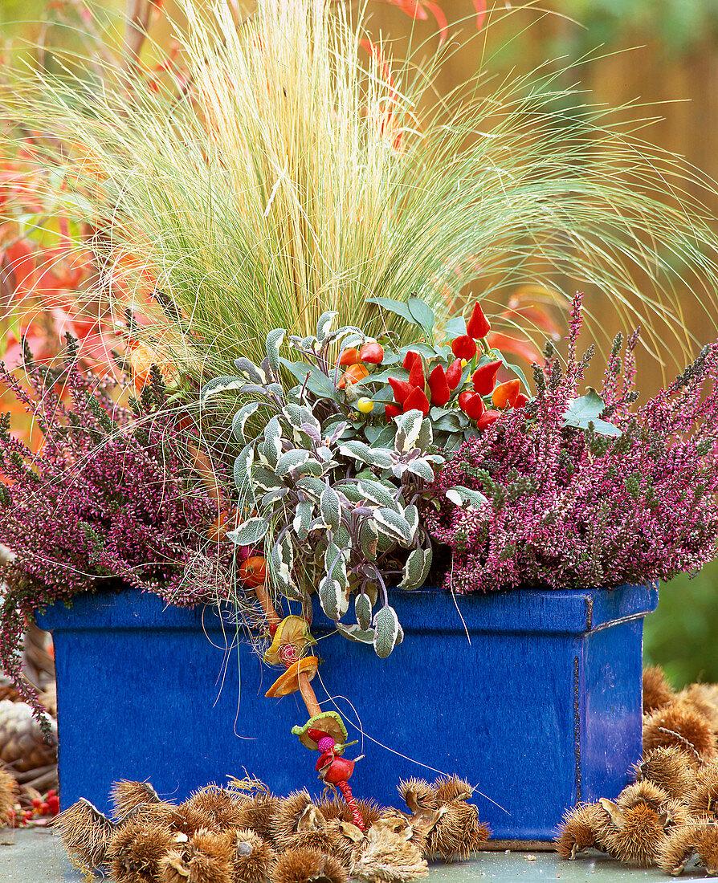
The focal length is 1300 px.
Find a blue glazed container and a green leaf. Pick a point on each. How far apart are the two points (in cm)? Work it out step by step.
Blue glazed container: at (401, 709), depth ≈ 101.3 cm
Green leaf: at (589, 414), depth ≈ 106.1 cm
Difference across the image ≈ 27.7 cm
Depth difference = 106.1 - 101.3 = 4.8 cm
Distance = sqrt(difference across the image^2 + depth difference^2) = sqrt(27.7^2 + 4.8^2) = 28.1 cm
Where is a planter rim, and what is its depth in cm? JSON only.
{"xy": [408, 609], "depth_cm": 100.8}
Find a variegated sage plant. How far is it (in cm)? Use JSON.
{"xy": [329, 487], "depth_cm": 95.8}
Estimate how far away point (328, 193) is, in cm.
113.4
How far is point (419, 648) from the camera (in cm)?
101.4
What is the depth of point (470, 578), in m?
0.977
